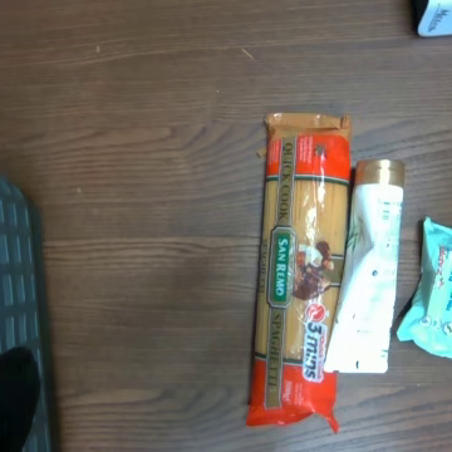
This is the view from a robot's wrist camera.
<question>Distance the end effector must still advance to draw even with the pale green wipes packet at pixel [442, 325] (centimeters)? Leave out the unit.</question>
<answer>24.2</answer>
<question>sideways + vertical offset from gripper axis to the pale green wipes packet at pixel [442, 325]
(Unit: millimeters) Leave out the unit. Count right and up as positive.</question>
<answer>[+190, -188]</answer>
